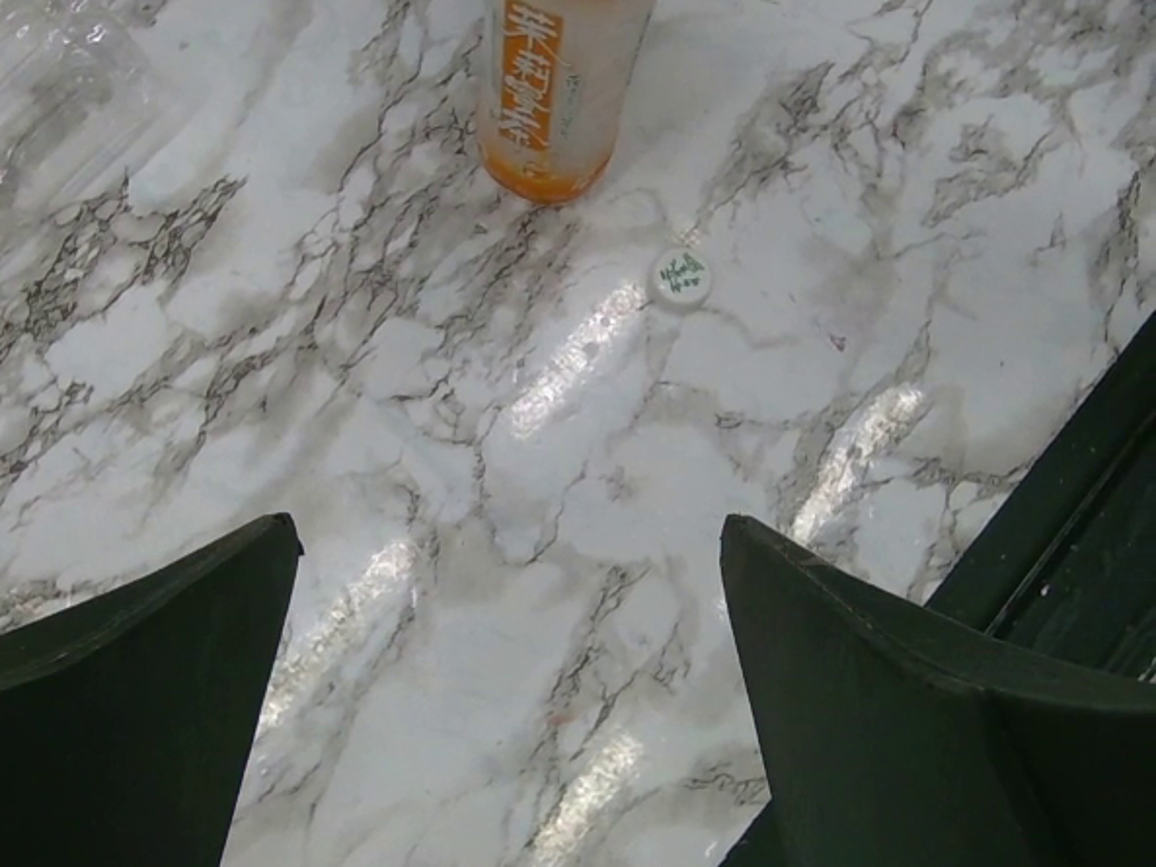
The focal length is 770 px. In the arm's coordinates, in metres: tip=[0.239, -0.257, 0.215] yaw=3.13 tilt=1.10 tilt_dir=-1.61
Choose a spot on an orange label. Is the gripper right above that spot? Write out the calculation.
Orange label: at (529, 30)
Going straight down, the gripper lands at: (501, 578)
Error right in the picture ≈ 0.008 m
Error up in the picture ≈ 0.174 m
Picture right, in the arm's axes = (cos(yaw), sin(yaw)) = (cos(3.13), sin(3.13)) = (-1.000, 0.012)
Picture up, in the arm's axes = (-sin(yaw), cos(yaw)) = (-0.012, -1.000)
Move = error right · picture right + error up · picture up = 0.008 · (-1.000, 0.012) + 0.174 · (-0.012, -1.000) = (-0.010, -0.174) m
New position = tip + move = (0.239, -0.257) + (-0.010, -0.174) = (0.229, -0.431) m
Length of the move = √((-0.010)² + (-0.174)²) = 0.174 m
Lined up (within 0.02 m)? 0.174 ≥ 0.02, so no
